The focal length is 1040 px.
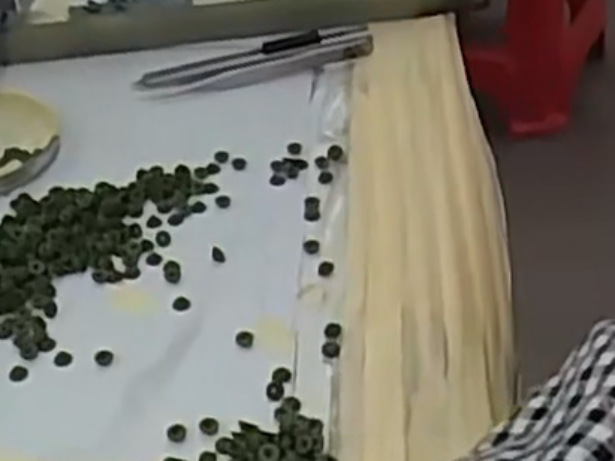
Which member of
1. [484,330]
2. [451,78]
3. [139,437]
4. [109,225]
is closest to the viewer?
[139,437]

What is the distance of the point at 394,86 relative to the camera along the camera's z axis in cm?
54.4

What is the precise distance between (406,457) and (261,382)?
6.2 cm

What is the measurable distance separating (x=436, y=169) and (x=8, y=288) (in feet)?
0.661

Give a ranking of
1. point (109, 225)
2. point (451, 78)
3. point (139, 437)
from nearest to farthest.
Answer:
1. point (139, 437)
2. point (109, 225)
3. point (451, 78)

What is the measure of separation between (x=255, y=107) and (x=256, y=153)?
0.146 feet

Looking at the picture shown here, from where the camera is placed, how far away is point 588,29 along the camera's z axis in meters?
2.212

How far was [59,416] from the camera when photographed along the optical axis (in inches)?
15.22

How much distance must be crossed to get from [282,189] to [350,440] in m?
0.152

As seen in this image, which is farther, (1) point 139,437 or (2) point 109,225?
(2) point 109,225

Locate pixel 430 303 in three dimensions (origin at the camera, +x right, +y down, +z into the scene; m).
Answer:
(0.049, 0.029, 0.423)

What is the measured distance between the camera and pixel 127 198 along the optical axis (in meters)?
0.478

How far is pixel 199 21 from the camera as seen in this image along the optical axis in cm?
58.7

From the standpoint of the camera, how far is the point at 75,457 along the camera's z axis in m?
0.370

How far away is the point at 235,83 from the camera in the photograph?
562 millimetres

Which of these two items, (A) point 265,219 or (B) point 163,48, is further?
(B) point 163,48

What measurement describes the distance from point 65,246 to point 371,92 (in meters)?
0.184

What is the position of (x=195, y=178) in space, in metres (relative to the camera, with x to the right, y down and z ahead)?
(-0.053, -0.025, 0.492)

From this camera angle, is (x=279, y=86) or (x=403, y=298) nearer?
(x=403, y=298)

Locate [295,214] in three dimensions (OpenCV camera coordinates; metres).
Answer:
(-0.006, -0.007, 0.474)

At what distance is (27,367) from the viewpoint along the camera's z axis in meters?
0.405

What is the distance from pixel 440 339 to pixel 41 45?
11.82 inches

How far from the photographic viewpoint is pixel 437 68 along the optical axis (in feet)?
1.839
